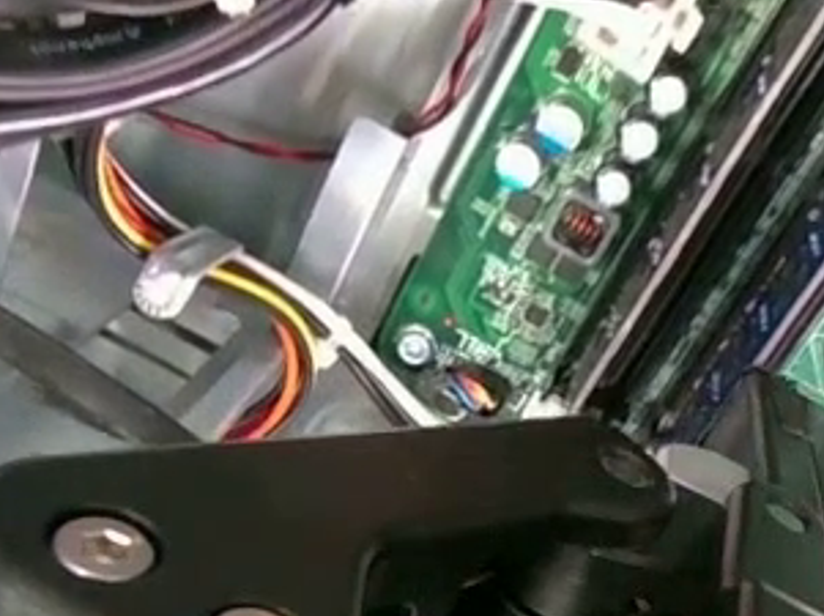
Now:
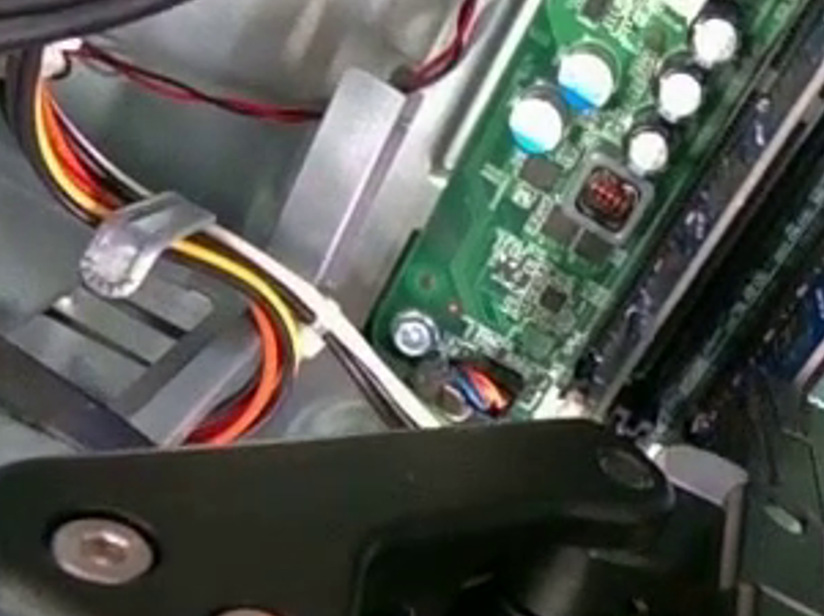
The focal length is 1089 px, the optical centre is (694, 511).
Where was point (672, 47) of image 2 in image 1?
[634, 98]
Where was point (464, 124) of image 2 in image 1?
[456, 163]
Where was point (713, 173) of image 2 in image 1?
[671, 206]
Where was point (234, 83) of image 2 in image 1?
[257, 128]
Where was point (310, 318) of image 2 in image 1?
[325, 334]
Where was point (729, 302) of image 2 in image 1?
[690, 316]
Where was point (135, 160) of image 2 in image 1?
[176, 199]
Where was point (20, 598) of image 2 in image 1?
on the gripper
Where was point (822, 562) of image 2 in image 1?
on the gripper
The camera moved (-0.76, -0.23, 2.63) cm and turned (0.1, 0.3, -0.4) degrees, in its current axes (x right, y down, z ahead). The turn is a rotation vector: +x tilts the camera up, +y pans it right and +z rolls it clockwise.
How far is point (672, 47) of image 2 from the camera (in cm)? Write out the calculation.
Match in image 1: (634, 98)
Lens distortion: small
With the camera's turn undone = (634, 98) rotated by (-0.1, -0.3, 0.4) degrees = (631, 100)
Disparity in y = 100 - 47 = 53 px
Pixels from centre = 100 - 511 = -411 px
Depth = (focal length × move down - pixels from centre × move ahead) / disparity = (1089 × (-0.23) - (-411) × 2.63) / 53 = (-250.47 - (-1080.93)) / 53 = 830.46 / 53 = 15.7 cm
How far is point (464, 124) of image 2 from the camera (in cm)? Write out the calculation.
Match in image 1: (456, 163)
Lens distortion: small
With the camera's turn undone = (456, 163) rotated by (-0.1, -0.3, 0.4) degrees = (453, 163)
Disparity in y = 163 - 124 = 39 px
Pixels from centre = 163 - 511 = -348 px
Depth = (focal length × move down - pixels from centre × move ahead) / disparity = (1089 × (-0.23) - (-348) × 2.63) / 39 = (-250.47 - (-915.24)) / 39 = 664.77 / 39 = 17.0 cm
